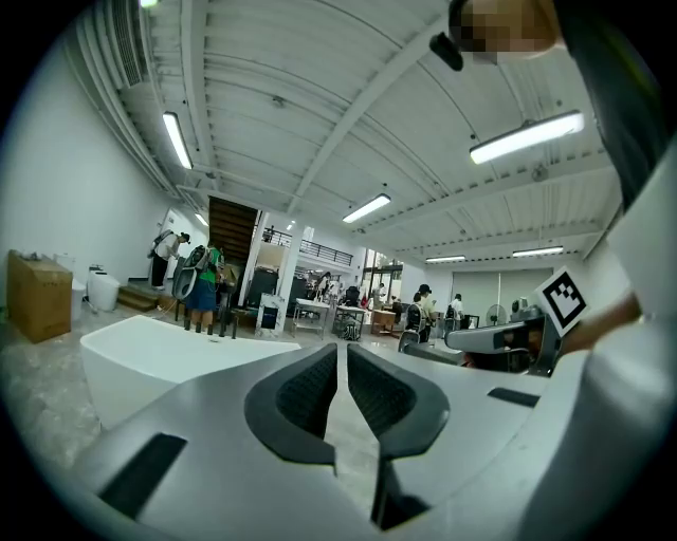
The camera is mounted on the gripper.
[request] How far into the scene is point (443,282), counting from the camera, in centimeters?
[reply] 530.9
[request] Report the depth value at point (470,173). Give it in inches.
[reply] 62.0
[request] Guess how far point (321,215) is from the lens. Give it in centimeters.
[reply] 389.3
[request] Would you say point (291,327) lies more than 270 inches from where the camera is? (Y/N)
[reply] N.
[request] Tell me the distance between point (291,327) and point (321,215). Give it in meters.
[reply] 2.909
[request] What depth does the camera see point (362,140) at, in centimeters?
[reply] 157.4
